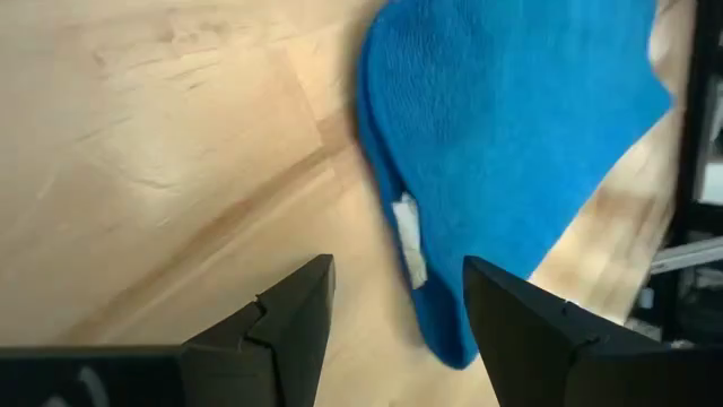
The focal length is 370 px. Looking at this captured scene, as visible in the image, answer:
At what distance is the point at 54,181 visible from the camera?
0.065 metres

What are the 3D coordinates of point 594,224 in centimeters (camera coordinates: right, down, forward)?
(17.9, 1.3, 28.2)

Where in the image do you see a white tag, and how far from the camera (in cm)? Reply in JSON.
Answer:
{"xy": [409, 237], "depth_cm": 12.6}

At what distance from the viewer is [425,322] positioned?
5.50 inches

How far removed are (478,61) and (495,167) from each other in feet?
0.149

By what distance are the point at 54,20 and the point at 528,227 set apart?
193 millimetres

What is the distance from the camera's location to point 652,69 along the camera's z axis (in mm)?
286

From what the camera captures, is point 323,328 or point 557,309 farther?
point 323,328

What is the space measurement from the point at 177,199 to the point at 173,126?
1.6 cm

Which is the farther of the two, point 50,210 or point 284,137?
point 284,137

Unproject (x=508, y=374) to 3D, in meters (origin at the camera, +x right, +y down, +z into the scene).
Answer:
(0.031, 0.036, 0.078)

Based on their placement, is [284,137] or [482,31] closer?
[284,137]

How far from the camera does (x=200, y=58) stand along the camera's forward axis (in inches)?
3.04

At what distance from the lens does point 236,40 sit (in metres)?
0.081

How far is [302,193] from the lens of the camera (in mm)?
100

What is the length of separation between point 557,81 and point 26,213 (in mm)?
208

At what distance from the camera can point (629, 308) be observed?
428 millimetres

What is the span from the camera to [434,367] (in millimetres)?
162
